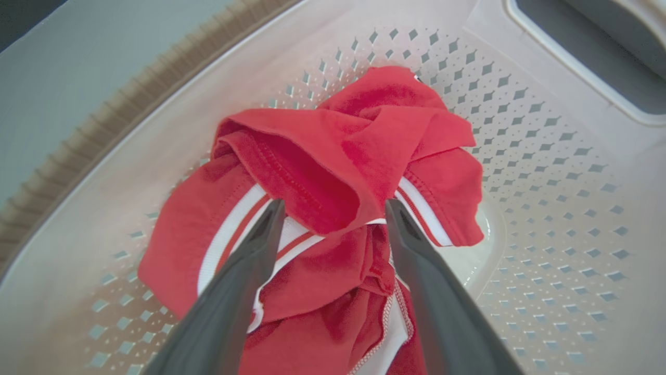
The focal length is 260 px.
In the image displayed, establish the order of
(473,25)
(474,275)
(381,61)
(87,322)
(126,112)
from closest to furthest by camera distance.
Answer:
1. (126,112)
2. (87,322)
3. (473,25)
4. (381,61)
5. (474,275)

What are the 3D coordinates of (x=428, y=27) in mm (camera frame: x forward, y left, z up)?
(147, -55, 103)

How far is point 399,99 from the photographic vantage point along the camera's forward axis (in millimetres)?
155

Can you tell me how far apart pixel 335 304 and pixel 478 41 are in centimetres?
17.3

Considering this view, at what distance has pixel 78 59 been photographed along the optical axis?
227 millimetres

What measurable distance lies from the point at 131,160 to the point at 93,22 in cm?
26.2

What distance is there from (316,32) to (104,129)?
0.11 m

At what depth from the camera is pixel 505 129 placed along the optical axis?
167mm

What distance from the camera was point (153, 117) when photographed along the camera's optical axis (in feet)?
0.33

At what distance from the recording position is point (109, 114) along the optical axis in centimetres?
8.7

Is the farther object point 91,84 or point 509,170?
point 91,84

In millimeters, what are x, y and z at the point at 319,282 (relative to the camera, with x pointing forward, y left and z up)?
(135, 9, -44)

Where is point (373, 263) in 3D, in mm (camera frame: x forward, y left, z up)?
(150, -23, -38)

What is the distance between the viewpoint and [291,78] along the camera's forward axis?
0.479 ft

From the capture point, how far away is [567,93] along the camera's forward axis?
12.9 centimetres

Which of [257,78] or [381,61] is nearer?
[257,78]

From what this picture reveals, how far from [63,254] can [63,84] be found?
233 mm

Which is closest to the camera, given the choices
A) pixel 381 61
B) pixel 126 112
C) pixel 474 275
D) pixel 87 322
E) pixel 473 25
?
pixel 126 112

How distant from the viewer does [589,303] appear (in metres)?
0.13

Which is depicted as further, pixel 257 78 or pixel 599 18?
pixel 599 18

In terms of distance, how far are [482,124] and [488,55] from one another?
0.158ft

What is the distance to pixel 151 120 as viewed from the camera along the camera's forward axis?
0.329 ft

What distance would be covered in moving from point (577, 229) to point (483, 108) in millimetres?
97
